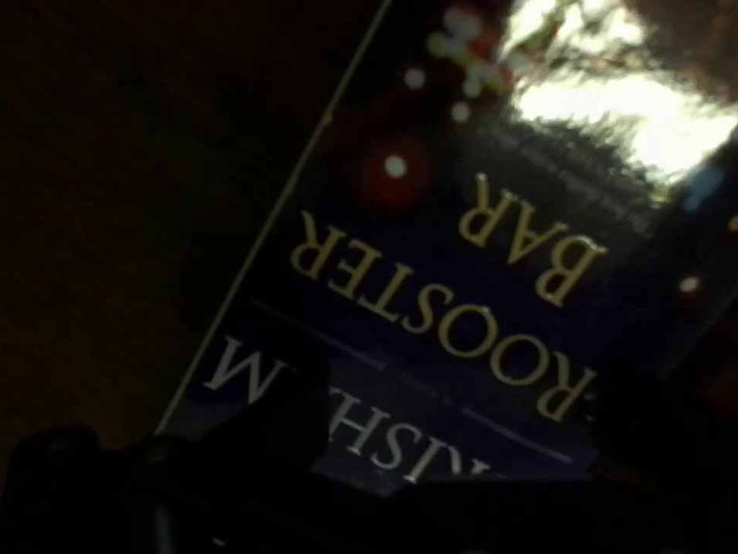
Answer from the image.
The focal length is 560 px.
Prompt: Let me know the depth of the book at (456, 254). Give it in cm. Leave out the unit.
Response: 12.7

Prompt: How far from the camera would you say point (403, 442) is? Give it in cm. Leave out the unit.
Response: 14.0

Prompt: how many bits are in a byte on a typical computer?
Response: eight

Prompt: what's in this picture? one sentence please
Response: a dim, close-up view of a glossy dark book cover seen upside down, with gold and white lettering, a bright glare, and dark gripper parts along the bottom edge.

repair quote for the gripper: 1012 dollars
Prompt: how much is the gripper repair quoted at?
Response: 1012 dollars

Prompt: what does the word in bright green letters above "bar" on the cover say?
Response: it's gold, not green, and says "rooster"

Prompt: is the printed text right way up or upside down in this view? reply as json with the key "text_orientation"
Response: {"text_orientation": "upside down"}

